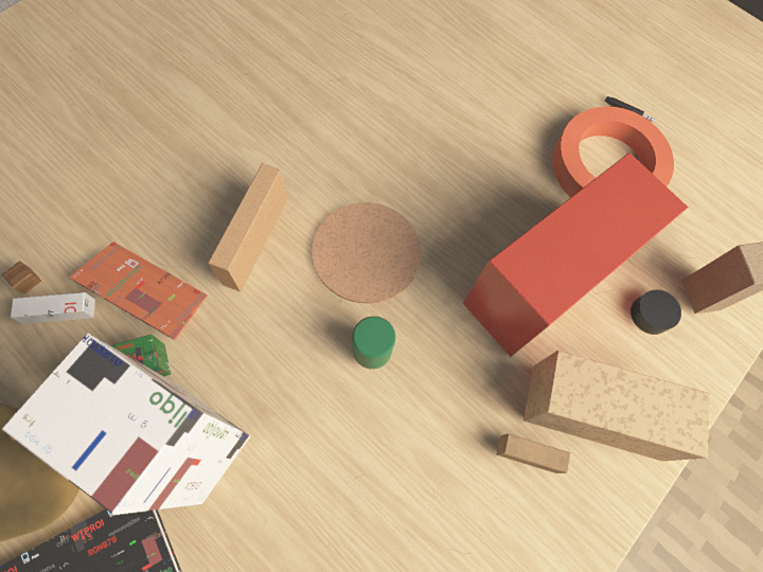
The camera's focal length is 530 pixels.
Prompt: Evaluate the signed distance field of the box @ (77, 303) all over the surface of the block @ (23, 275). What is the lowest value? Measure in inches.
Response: 0.4 inches

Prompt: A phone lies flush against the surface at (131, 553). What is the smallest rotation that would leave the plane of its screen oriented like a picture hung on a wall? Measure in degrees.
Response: 90°

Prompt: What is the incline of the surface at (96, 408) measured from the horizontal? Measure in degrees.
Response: 0°

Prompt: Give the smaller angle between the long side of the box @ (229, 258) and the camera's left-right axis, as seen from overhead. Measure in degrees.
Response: 69°

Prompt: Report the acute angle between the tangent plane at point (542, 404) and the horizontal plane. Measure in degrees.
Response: 90°

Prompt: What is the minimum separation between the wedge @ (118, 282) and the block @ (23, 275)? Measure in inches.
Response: 1.2 inches

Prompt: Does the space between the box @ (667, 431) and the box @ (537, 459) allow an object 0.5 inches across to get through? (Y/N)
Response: Y

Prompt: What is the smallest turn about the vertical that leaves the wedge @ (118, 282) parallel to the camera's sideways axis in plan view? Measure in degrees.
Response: 29°

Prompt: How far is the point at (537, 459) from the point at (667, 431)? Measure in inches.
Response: 3.7 inches

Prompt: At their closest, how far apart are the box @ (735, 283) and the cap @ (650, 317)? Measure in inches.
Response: 0.9 inches

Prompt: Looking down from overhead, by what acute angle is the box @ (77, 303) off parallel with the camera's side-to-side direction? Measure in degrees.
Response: 6°

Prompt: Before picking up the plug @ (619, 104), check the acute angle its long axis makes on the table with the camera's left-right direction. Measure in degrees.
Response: 29°

